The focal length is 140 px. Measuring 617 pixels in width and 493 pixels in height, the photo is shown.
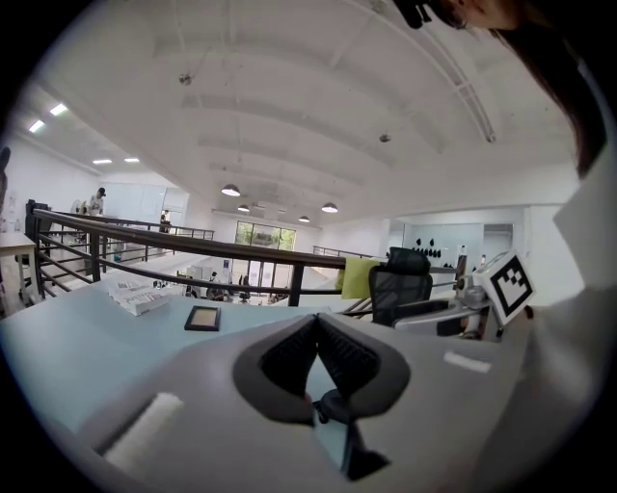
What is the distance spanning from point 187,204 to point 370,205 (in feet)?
20.774

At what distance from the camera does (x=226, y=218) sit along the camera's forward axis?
618.3 cm

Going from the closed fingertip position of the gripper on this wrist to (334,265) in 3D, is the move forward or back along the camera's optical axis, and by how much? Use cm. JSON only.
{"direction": "forward", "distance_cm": 78.6}

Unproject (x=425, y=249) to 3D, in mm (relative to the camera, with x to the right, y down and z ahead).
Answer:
(4100, 239, 4435)

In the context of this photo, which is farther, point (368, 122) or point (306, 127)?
point (306, 127)

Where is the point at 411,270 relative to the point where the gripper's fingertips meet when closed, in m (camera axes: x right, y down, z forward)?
(0.662, 0.127, 0.747)

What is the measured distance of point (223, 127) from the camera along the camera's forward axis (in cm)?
278.6

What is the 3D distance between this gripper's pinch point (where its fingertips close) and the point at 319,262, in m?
0.750

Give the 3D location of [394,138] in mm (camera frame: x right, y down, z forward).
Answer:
(1873, -2364, 2577)

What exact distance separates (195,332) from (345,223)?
5905mm

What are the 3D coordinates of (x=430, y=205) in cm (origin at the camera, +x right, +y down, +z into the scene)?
(269.8, -85.6, 270.2)

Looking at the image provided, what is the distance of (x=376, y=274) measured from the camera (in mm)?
856

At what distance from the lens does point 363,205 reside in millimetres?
4835

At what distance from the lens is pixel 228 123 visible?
2.687m

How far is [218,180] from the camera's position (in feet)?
16.794

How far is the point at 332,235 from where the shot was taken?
6.359 meters

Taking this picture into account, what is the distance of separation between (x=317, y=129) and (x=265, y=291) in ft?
11.796

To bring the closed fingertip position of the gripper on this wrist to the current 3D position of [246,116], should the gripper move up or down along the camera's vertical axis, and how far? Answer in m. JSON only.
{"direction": "up", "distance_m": 2.959}

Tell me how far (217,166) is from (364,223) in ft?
18.650

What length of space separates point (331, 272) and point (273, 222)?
3.680 meters

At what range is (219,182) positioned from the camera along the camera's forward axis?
5259 millimetres

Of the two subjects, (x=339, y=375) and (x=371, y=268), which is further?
(x=371, y=268)

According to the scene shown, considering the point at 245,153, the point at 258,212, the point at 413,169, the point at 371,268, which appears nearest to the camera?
the point at 371,268

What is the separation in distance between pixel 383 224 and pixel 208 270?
22.253 feet

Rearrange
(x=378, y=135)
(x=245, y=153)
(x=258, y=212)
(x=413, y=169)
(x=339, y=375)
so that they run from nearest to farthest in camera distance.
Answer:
(x=339, y=375) < (x=378, y=135) < (x=413, y=169) < (x=245, y=153) < (x=258, y=212)

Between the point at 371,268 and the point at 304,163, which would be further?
the point at 304,163

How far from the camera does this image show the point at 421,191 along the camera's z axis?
9.529 ft
